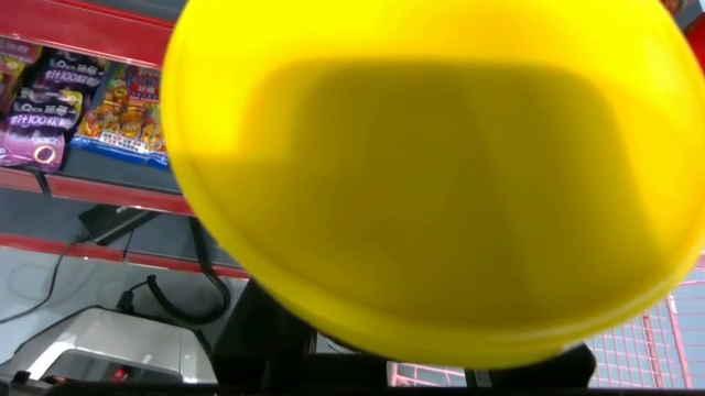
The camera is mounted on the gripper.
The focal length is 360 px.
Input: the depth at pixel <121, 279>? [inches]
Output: 39.2 inches
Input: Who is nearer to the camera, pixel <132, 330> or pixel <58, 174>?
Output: Pixel <58, 174>
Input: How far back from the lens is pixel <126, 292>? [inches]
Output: 35.5 inches
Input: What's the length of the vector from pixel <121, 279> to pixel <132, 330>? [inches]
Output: 10.4 inches
